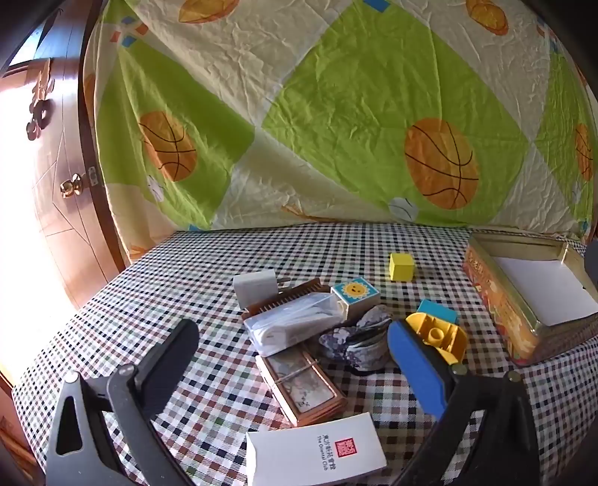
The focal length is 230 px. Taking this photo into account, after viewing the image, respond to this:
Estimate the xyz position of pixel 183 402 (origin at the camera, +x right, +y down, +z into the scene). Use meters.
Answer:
(-0.090, 0.122, 0.146)

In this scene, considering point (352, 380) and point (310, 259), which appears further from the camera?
point (310, 259)

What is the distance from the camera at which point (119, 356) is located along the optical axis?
7.26 inches

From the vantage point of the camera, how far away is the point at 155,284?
0.31 m

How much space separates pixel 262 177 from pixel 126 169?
35.7cm

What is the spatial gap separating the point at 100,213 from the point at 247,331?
0.58 meters

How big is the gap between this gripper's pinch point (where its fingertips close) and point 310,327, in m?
0.06

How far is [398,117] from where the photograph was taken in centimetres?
28.3

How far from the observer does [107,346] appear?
195 mm

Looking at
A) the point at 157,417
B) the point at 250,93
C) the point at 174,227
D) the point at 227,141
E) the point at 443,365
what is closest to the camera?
the point at 443,365

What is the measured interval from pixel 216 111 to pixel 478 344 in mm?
511

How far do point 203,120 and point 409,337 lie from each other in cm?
44.2

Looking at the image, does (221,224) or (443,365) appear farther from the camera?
(221,224)

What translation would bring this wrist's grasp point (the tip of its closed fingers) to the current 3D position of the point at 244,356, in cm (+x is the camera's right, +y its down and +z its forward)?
(-4.4, 5.8, 6.1)

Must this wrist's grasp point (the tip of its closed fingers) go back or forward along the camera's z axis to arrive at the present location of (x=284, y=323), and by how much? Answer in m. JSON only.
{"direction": "forward", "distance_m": 0.045}

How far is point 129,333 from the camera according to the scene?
217mm

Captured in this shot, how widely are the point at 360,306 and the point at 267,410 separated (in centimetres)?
12.1

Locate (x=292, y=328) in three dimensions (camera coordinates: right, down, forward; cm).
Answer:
(0.0, 5.7, 17.2)

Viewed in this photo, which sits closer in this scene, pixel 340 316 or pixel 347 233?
pixel 340 316

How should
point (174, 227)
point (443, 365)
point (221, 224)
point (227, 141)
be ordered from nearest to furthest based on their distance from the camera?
point (443, 365) → point (227, 141) → point (221, 224) → point (174, 227)

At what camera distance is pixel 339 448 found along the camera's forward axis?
0.09 meters

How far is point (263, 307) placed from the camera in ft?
0.77

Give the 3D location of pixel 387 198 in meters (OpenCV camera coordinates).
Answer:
(0.167, -0.100, 0.368)

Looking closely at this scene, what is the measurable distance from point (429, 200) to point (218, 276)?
0.37m

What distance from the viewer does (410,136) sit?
29.4 centimetres

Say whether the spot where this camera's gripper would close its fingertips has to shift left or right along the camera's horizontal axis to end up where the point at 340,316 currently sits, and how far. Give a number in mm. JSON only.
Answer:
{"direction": "right", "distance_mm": 42}

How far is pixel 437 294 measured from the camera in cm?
23.1
